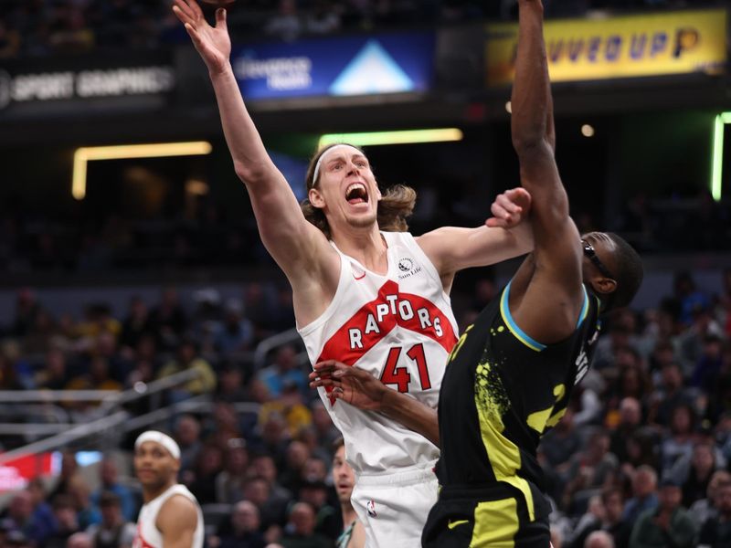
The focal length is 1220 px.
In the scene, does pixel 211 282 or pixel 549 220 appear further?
pixel 211 282

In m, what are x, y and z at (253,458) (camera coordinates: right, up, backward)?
(-1.22, -2.00, -13.23)

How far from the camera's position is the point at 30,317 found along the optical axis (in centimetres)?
1956

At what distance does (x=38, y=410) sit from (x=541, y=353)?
44.8 ft

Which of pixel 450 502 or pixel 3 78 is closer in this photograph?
pixel 450 502

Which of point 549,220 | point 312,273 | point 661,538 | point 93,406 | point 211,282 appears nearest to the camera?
point 549,220

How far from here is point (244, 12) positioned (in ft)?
65.9

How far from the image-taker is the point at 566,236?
3639 millimetres

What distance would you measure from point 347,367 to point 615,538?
612 cm

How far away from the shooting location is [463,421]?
3.87 meters

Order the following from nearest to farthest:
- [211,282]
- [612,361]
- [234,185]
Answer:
[612,361], [211,282], [234,185]

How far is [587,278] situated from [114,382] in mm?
13371

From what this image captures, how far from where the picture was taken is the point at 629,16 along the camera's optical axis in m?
16.8

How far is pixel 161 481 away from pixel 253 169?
3423 millimetres

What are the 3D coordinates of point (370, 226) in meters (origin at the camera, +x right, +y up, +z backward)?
(0.02, 0.20, -4.99)

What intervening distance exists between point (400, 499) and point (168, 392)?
11.5 meters

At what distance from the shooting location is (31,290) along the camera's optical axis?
21406mm

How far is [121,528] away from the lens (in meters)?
12.2

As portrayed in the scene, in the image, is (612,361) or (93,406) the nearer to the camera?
(612,361)

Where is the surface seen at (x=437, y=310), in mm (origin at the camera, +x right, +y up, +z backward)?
(288, -148, -4883)

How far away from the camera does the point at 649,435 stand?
1105 centimetres

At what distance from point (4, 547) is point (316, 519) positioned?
3191mm

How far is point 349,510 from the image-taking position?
651 centimetres
